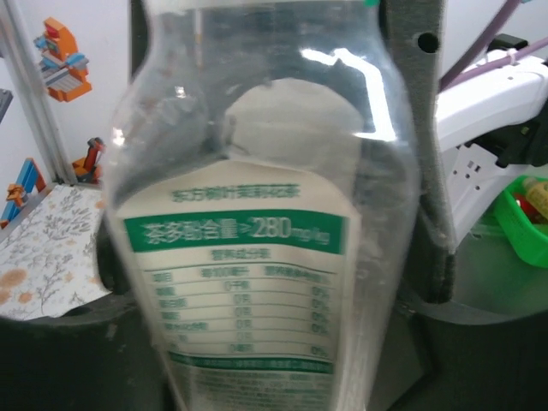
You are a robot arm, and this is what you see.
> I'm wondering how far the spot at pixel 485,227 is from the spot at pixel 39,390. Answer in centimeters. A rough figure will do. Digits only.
92
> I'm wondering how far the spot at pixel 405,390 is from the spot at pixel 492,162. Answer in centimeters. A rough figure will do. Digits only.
39
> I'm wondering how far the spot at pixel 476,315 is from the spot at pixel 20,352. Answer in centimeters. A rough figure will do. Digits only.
8
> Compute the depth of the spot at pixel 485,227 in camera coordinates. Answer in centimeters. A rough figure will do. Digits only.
79
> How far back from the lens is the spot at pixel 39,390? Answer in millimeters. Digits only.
50
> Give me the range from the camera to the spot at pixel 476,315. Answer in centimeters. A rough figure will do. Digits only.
7
